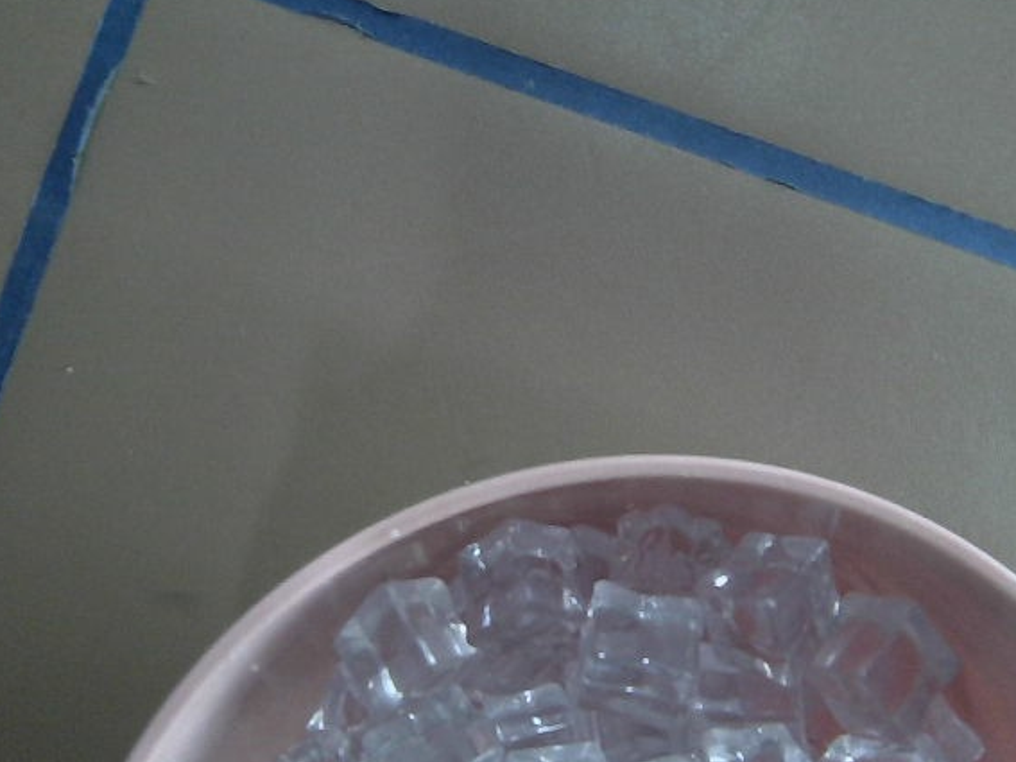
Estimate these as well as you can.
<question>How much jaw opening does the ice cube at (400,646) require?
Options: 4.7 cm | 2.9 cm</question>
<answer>2.9 cm</answer>
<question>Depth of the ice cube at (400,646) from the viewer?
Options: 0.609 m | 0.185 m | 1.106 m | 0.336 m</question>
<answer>0.185 m</answer>
